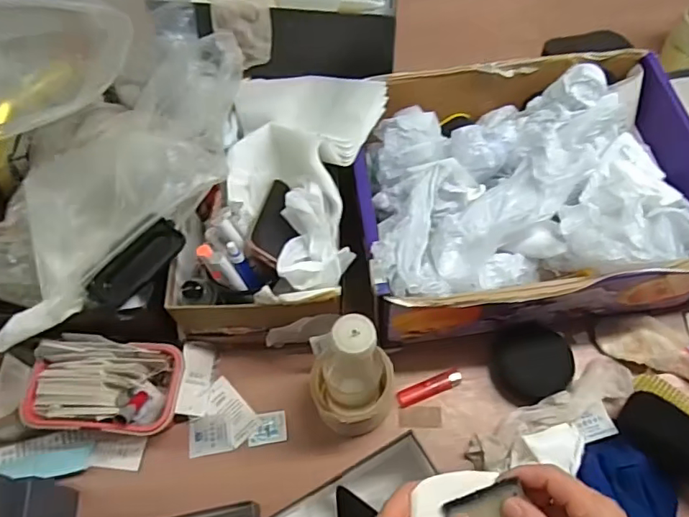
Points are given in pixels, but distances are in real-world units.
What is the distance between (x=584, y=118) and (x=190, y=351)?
0.545 metres

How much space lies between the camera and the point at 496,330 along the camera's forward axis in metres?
0.624

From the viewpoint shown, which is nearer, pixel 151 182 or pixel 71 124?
pixel 151 182

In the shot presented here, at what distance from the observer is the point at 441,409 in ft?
2.004

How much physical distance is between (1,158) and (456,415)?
595 millimetres

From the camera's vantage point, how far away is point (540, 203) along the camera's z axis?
1.862 feet

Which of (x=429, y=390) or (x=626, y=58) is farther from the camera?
(x=626, y=58)

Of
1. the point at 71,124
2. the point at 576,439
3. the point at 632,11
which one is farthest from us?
the point at 632,11

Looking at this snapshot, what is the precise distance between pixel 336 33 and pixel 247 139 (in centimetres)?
18.2

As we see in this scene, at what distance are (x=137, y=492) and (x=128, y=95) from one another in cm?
47.8

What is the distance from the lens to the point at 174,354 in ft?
1.980

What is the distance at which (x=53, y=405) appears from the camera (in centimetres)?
59.5

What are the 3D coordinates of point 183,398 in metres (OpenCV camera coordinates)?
(-0.184, 0.163, 0.616)

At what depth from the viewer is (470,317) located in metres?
0.572

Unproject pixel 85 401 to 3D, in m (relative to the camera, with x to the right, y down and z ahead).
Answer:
(-0.288, 0.161, 0.603)

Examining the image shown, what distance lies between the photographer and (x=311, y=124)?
0.690 meters

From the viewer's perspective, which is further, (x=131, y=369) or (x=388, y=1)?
(x=388, y=1)

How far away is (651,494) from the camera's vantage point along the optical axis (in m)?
0.528

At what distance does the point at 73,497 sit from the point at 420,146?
0.552m

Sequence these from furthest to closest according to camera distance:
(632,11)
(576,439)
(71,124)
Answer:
(632,11)
(71,124)
(576,439)

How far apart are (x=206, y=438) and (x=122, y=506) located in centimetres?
10.7

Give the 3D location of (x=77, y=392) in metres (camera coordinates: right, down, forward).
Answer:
(-0.297, 0.150, 0.603)

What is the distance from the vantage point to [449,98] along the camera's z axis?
712 mm
